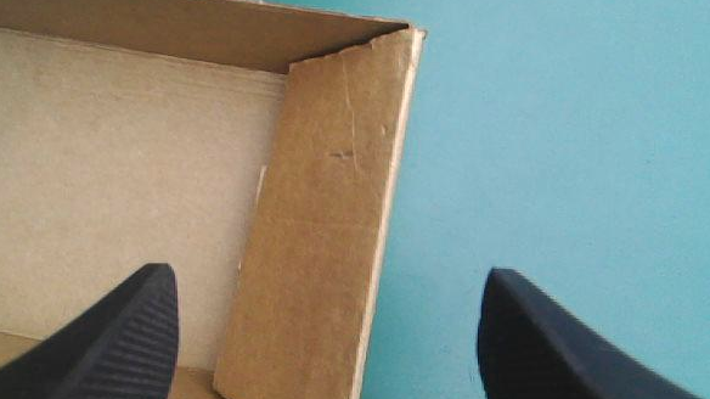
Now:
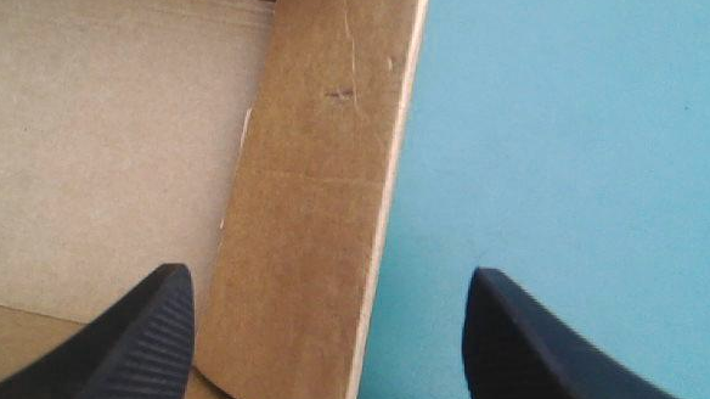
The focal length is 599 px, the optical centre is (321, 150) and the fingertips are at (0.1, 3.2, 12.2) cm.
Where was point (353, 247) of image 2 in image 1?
[354, 281]
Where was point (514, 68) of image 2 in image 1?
[494, 130]
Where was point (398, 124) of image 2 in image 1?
[390, 180]
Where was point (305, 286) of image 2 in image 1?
[313, 316]
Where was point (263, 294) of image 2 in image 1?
[276, 324]
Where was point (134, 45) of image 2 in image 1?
[162, 112]
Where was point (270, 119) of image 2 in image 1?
[282, 175]
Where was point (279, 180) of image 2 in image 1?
[290, 226]
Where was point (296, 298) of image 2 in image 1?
[305, 326]
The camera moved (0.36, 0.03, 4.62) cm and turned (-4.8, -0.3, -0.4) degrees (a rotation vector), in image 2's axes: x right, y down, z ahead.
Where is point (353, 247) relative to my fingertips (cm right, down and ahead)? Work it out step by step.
Match in image 1: (354, 281)
Lens distortion: small
With the camera's turn undone = (354, 281) rotated by (4.8, 0.3, 0.4) degrees = (356, 230)
Disparity in y = 230 - 247 = -17 px
Pixels from centre = 230 - 150 = 80 px
Depth = (focal length * move down - pixels from centre * move ahead) / disparity = (599 * 0.03 - 80 * 4.62) / (-17) = (17.97 - 369.6) / (-17) = -351.63 / (-17) = 20.7 cm
Right of the camera = (x - centre x) * depth / focal length = (353 - 321) * 20.7 / 599 = 1.1 cm
Down from the camera = (y - centre y) * depth / focal length = (247 - 150) * 20.7 / 599 = 3.4 cm
Offset = (right, down, depth) - fingertips = (1.1, 3.4, 20.7) - (0.1, 3.2, 12.2) = (1.0, 0.2, 8.5) cm
If I closed now, would that point be between the fingertips? no
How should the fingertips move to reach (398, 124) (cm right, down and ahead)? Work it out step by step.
Match in image 1: (390, 180)
Lens distortion: small
With the camera's turn undone = (390, 180) rotated by (4.8, 0.3, 0.4) degrees = (393, 130)
Disparity in y = 130 - 124 = 6 px, too small to triangulate
Depth: about 20.3 cm
Right of the camera = (x - centre x) * depth / focal length = (398 - 321) * 20.3 / 599 = 2.6 cm
Down from the camera = (y - centre y) * depth / focal length = (124 - 150) * 20.3 / 599 = -0.9 cm
Offset = (right, down, depth) - fingertips = (2.6, -0.9, 20.3) - (0.1, 3.2, 12.2) = (2.5, -4.1, 8.1) cm
If I closed now, would that point be between the fingertips? no
